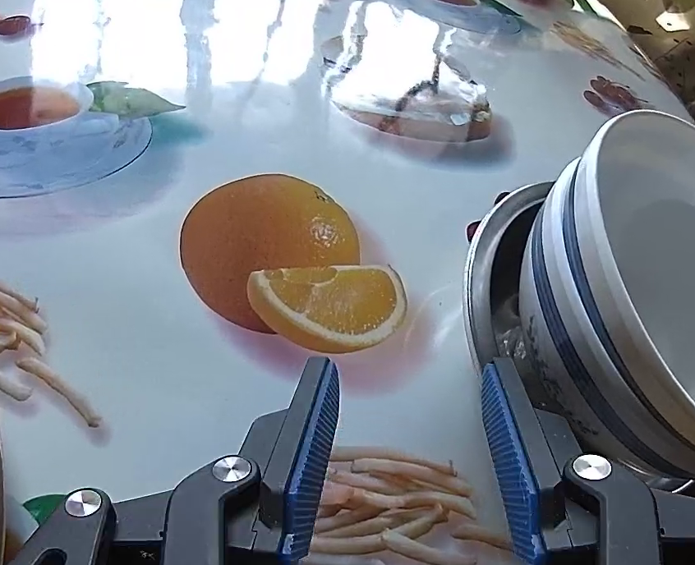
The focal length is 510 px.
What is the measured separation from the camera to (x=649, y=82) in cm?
35.9

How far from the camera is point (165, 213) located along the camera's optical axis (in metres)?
0.168

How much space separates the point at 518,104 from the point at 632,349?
8.49 inches

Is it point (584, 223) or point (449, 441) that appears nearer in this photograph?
point (584, 223)

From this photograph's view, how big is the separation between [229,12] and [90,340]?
18.5 cm

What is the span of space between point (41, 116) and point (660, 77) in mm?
479

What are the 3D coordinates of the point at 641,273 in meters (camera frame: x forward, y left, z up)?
(0.146, -0.096, 0.002)

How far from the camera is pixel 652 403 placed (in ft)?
0.297

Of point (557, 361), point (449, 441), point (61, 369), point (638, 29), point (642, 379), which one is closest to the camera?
point (642, 379)

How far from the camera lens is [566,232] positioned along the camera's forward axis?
11.0 centimetres

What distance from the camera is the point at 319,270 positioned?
0.176 meters

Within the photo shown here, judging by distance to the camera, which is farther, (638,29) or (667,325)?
(638,29)

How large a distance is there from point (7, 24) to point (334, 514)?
10.29 inches

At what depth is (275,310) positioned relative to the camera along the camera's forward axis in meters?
0.163

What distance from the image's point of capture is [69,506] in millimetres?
70

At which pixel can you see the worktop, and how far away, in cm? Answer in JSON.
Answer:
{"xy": [213, 39], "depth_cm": 22.0}

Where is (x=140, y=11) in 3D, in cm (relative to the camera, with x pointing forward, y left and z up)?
(21.6, 11.0, 13.4)

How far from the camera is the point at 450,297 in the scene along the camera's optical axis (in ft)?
0.612

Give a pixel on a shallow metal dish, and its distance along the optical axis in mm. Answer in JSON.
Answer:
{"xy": [485, 252], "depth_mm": 149}
